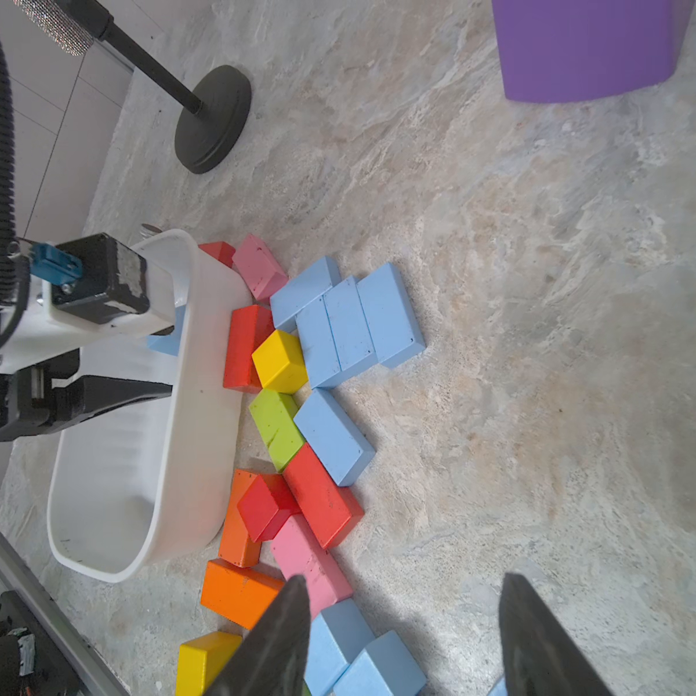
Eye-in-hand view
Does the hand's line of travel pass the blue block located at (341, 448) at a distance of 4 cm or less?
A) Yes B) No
B
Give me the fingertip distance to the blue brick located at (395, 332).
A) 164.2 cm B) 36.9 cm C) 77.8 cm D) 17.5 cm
D
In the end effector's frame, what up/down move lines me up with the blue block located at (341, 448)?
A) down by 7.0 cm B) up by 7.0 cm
A
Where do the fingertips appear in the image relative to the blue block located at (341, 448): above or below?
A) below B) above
A
